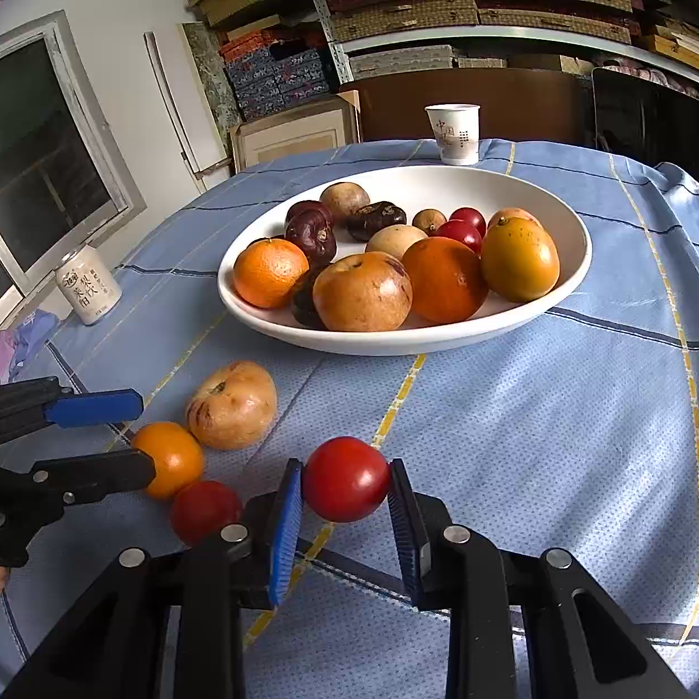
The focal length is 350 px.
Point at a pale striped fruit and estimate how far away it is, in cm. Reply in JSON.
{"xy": [231, 405], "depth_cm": 14.6}
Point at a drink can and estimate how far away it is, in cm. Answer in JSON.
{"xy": [88, 286], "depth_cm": 30.3}
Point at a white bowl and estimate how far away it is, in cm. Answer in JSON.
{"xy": [517, 315], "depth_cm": 12.9}
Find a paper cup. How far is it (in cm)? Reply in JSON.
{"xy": [452, 135], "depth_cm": 34.3}
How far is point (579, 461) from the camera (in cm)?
11.9
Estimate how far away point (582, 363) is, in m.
0.148
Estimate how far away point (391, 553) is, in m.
0.118
